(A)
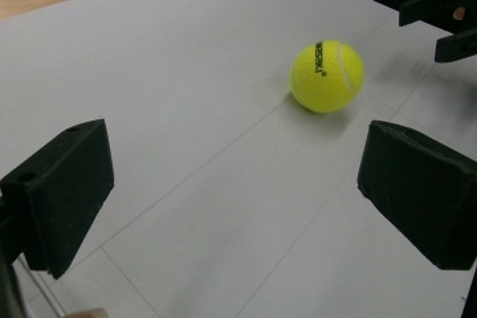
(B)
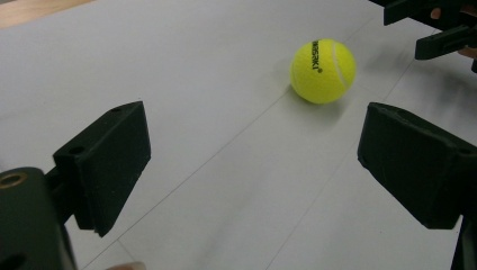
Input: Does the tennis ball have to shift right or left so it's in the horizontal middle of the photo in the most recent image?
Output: left
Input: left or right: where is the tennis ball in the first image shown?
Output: right
